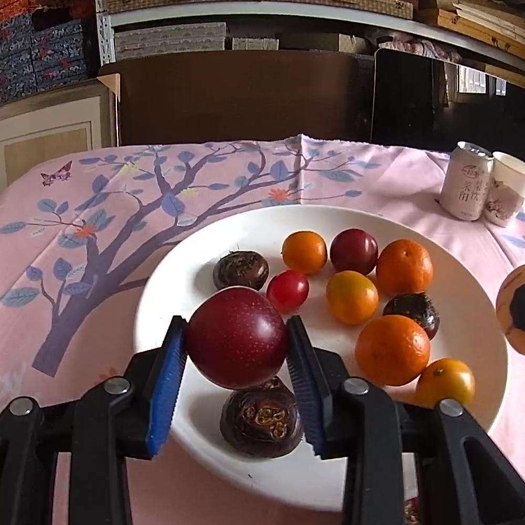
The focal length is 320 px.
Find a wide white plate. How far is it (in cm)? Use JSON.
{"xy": [318, 480], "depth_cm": 12.2}
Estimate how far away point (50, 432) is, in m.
0.06
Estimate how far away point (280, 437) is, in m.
0.13
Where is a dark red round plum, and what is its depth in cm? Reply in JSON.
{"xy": [237, 337], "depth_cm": 10.3}
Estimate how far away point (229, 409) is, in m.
0.14
